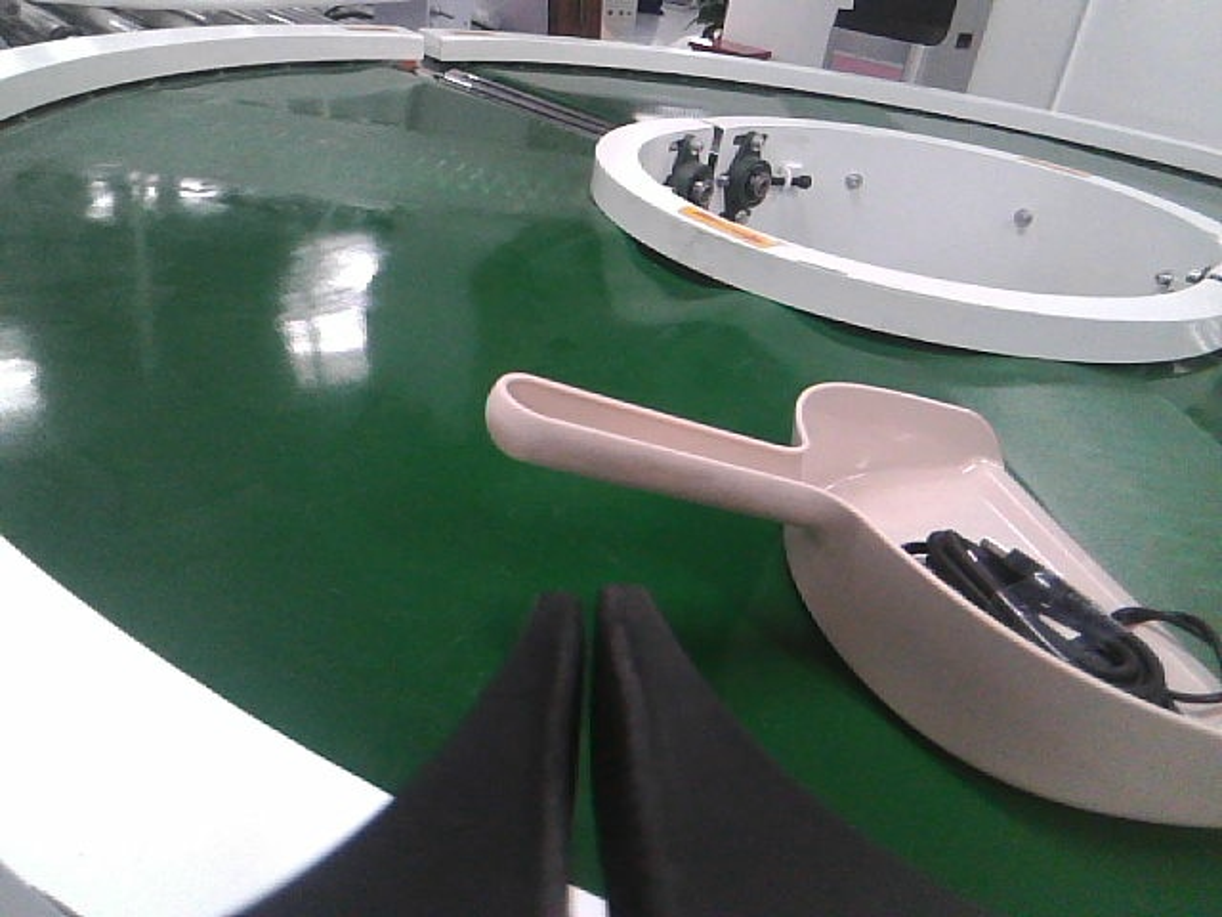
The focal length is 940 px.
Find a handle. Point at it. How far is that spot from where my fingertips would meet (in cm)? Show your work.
Where the fingertips would meet: pixel (586, 655), depth ≈ 12.0 cm
Handle: pixel (554, 425), depth ≈ 27.7 cm
Ahead = object depth - fingertip depth = 27.7 - 12.0 = 15.7 cm
Right of the fingertips ≈ -0.9 cm
Down from the fingertips ≈ -2.9 cm
Total distance = sqrt(ahead^2 + right^2 + down^2) = sqrt(15.7^2 + (-0.9)^2 + (-2.9)^2) = 16.0 cm
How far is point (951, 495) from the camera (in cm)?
45.6
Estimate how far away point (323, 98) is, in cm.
104.9
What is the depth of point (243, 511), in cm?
36.8
